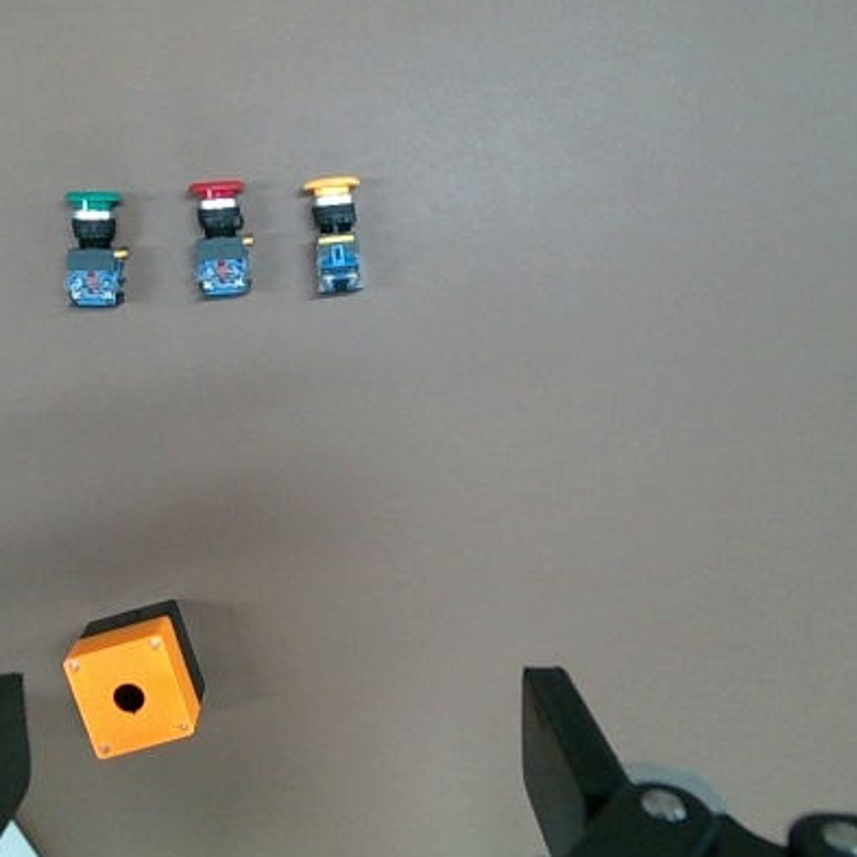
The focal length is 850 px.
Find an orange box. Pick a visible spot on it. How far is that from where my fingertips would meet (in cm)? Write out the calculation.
Where the fingertips would meet: pixel (274, 685), depth ≈ 16.4 cm
Orange box: pixel (134, 674), depth ≈ 58.2 cm
Forward = object depth - fingertip depth = 58.2 - 16.4 = 41.8 cm
Right of the fingertips ≈ -12.5 cm
Down from the fingertips ≈ 14.5 cm
Straight-line distance = sqrt(forward^2 + right^2 + down^2) = sqrt(41.8^2 + (-12.5)^2 + 14.5^2) = 46.0 cm
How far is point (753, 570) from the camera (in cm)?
63.5
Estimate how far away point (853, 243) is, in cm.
59.9
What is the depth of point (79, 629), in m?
0.640
